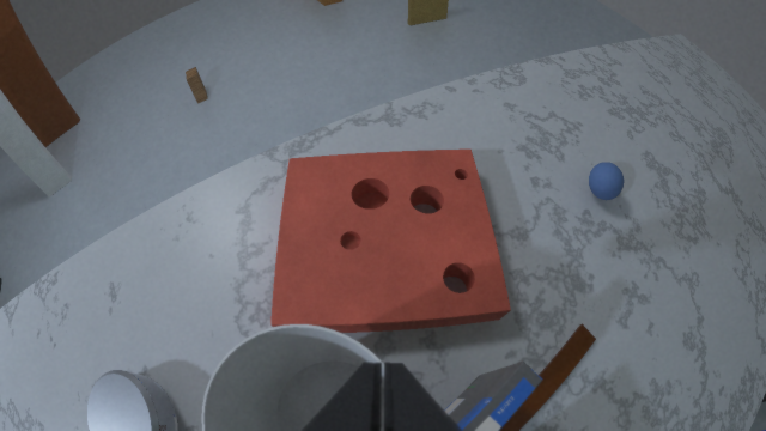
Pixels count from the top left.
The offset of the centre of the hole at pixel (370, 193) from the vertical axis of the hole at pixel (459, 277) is 9.9 cm.
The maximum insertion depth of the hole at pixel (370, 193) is 2.1 cm.
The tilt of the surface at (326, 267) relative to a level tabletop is 0°.
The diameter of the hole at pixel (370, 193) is 3.1 cm.
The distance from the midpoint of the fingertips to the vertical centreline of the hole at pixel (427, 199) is 14.6 cm.
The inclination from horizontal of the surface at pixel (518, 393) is 0°.
